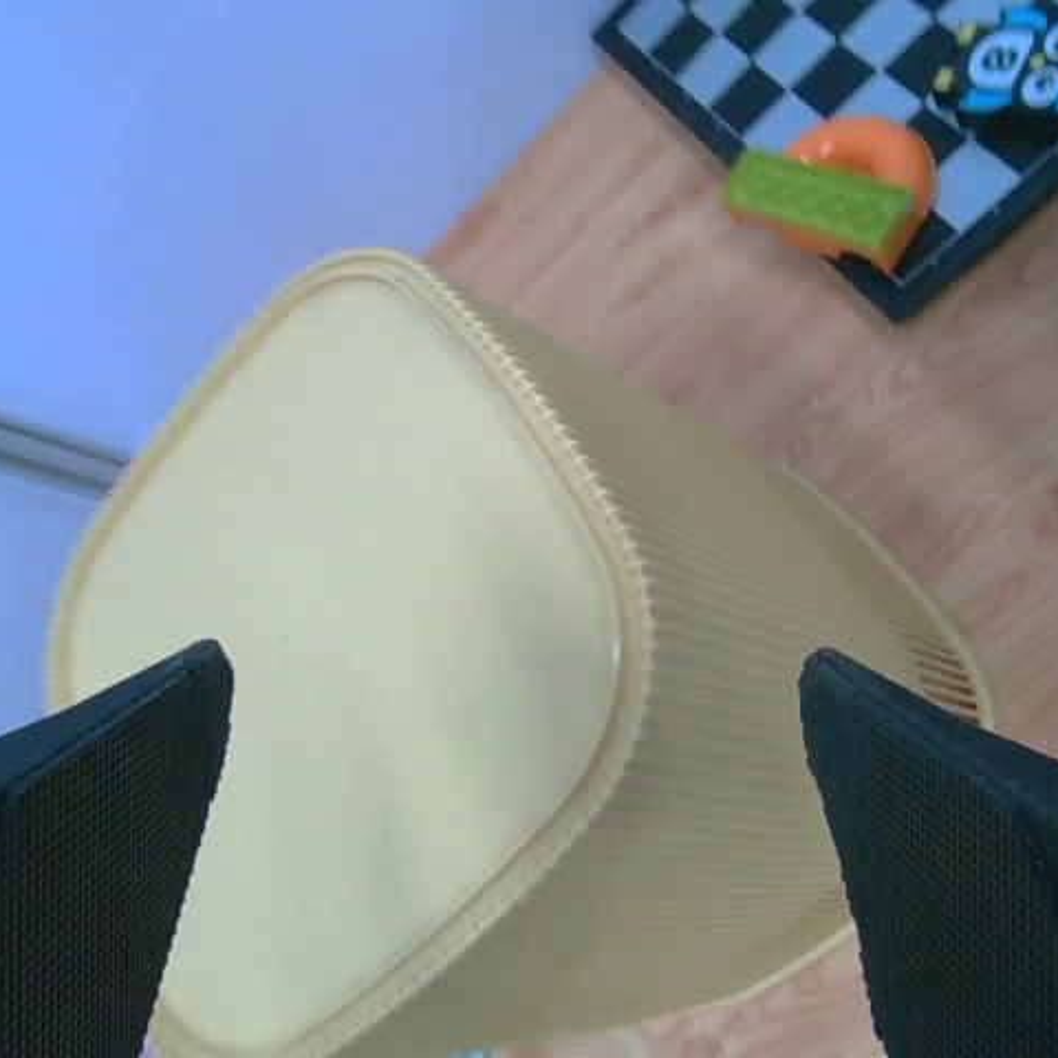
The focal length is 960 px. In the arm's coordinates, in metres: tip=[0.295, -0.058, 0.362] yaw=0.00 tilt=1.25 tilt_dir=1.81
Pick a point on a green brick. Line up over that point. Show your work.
Green brick: at (827, 199)
Where the gripper would land: (973, 778)
Gap right in the image ~ -0.025 m
Gap up in the image ~ 0.279 m
Image right, in the arm's axes = (cos(yaw), sin(yaw)) = (cos(0.00), sin(0.00)) = (1.000, 0.000)
Image up, in the arm's axes = (-sin(yaw), cos(yaw)) = (0.000, 1.000)
Move = gap right * image right + gap up * image up = -0.025 * (1.000, 0.000) + 0.279 * (0.000, 1.000) = (-0.025, 0.279) m
New position = tip + move = (0.295, -0.058) + (-0.025, 0.279) = (0.270, 0.221) m
Length of the move = sqrt((-0.025)**2 + 0.279**2) = 0.280 m
Lined up before moving (within 0.02 m)? 0.280 >= 0.02, so no
